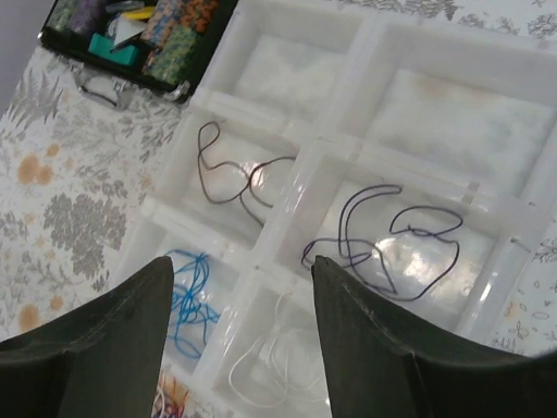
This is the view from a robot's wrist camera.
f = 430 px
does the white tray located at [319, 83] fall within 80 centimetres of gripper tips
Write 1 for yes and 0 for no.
1
